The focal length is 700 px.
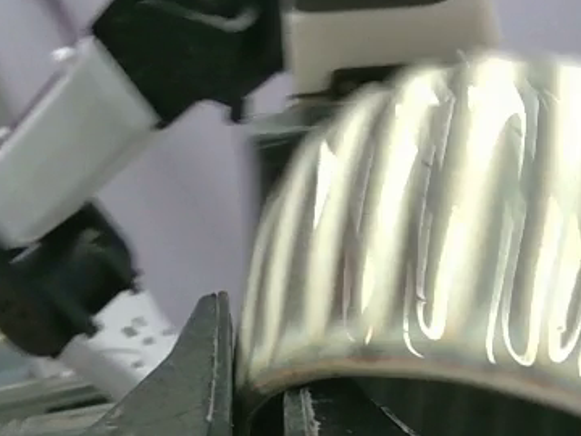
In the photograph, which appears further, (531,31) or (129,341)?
(531,31)

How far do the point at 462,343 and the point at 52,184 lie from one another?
1.127 feet

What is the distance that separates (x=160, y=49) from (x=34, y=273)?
0.211m

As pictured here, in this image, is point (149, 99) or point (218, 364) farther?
point (149, 99)

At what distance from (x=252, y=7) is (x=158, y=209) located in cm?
46.6

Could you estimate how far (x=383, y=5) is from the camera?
0.187 metres

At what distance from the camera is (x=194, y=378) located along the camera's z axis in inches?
3.87

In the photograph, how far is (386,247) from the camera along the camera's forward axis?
9.9cm

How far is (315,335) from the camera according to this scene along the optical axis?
0.098 metres

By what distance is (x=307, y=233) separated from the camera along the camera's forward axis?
0.358 feet

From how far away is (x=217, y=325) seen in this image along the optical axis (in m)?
0.123

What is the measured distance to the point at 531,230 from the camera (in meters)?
0.094

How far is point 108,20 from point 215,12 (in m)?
0.051

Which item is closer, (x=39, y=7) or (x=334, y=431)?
(x=334, y=431)

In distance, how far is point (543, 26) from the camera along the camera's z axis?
0.617 m

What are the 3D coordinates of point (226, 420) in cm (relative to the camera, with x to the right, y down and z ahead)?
(-0.8, 2.4, 8.4)

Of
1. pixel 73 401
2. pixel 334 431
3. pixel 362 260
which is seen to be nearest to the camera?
pixel 334 431

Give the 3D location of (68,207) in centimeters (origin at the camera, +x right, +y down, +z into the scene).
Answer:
(-12.9, -0.6, 40.4)

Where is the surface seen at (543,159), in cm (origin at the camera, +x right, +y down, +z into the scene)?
(3.5, -0.8, 9.9)

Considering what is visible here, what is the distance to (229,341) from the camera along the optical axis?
0.380ft

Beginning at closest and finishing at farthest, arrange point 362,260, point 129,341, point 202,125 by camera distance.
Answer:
point 362,260, point 129,341, point 202,125

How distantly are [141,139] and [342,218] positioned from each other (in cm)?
24.8

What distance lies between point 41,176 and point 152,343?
14.6 cm
